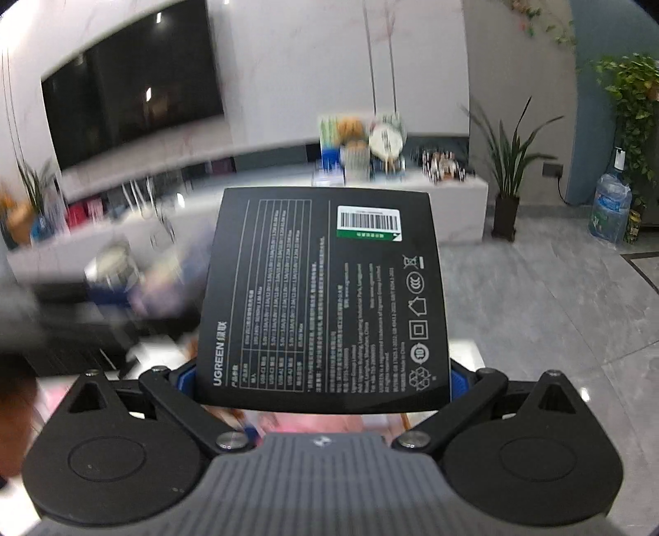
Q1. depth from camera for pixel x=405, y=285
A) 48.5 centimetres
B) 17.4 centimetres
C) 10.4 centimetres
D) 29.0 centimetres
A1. C)

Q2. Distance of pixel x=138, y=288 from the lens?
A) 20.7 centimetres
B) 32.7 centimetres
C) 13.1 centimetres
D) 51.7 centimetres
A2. A)

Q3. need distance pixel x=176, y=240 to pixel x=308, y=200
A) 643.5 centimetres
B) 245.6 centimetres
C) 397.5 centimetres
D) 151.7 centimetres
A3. D)

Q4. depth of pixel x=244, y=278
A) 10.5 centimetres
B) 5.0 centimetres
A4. A)

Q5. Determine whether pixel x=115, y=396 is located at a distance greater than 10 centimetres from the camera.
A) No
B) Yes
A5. A)

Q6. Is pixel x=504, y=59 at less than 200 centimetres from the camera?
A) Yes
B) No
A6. A)

